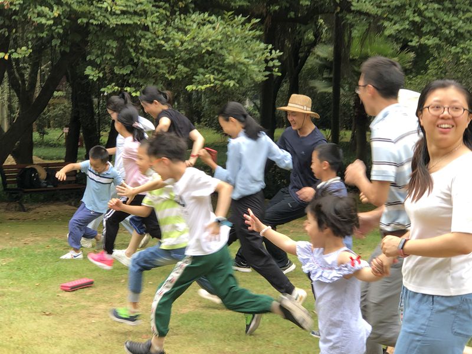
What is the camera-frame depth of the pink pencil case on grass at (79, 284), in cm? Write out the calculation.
Edges: (60, 289), (93, 280)
Physical span across the view ≈ 35.7 cm
Apparent span = √((93 - 60)² + (289 - 280)²) = 34 px
Focal length ≈ 620 px
Depth = focal length × physical span / apparent span = 620 × 35.7 / 34 = 651.0 cm
